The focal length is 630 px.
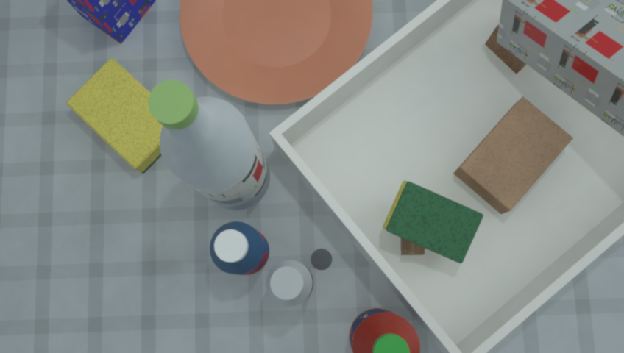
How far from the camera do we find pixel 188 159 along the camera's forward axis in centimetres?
48.8

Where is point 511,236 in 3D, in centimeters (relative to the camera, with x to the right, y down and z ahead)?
(21.8, 6.6, 68.6)

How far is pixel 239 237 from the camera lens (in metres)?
0.583

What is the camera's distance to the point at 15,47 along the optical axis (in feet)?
2.429

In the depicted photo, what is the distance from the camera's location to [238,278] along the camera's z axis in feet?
2.262

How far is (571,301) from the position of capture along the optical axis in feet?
2.219

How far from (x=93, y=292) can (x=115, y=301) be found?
2.7 cm

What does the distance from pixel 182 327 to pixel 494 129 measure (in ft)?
1.303

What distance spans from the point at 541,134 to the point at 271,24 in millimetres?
327

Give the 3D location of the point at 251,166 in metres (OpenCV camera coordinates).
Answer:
(-0.054, -0.009, 0.559)

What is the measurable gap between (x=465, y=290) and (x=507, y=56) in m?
0.264

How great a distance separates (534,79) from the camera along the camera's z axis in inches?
28.14

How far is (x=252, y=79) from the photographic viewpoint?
2.345 ft

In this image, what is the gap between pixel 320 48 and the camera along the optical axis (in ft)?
2.379

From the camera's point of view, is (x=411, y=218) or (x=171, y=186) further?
(x=171, y=186)

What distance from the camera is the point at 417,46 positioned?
725 mm

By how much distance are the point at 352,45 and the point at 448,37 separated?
0.369 feet

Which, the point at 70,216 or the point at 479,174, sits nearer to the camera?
the point at 479,174

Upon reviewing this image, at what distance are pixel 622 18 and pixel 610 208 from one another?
214 mm

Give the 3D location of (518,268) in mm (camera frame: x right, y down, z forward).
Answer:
(224, 100, 680)
